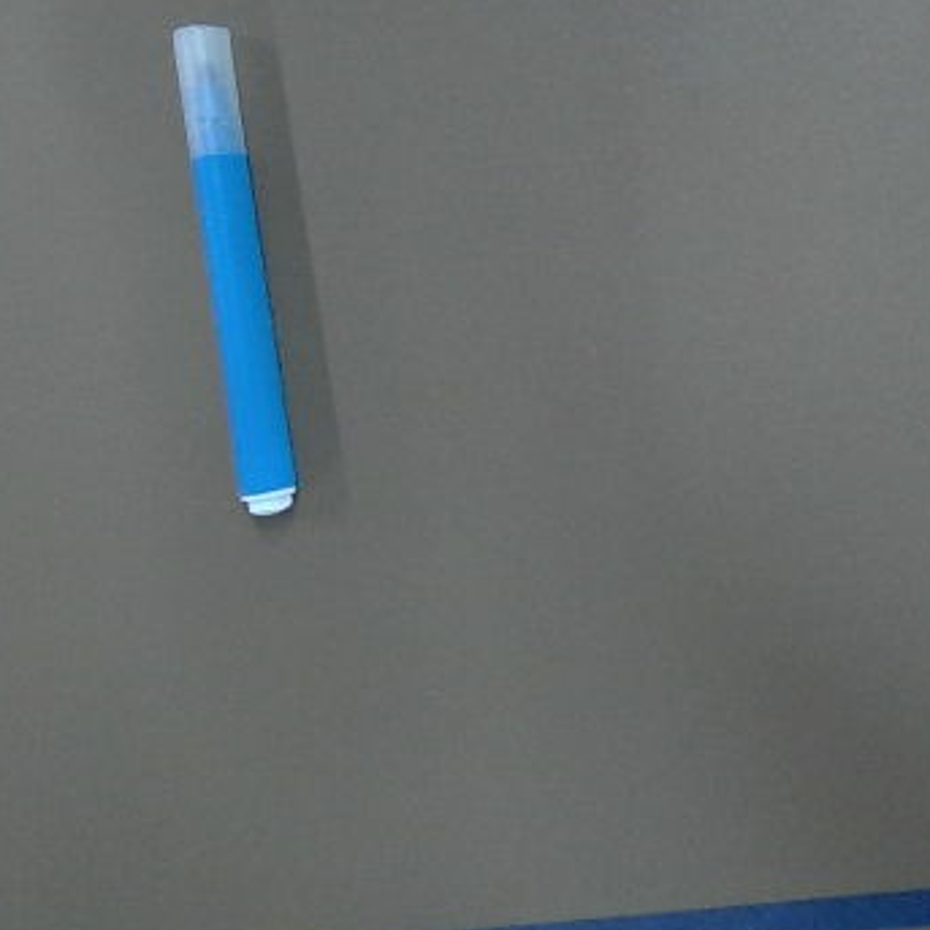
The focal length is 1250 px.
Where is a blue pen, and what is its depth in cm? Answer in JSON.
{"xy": [264, 462], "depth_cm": 33.6}
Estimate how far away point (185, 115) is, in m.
0.34
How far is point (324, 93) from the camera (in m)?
0.35
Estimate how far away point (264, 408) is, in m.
0.34
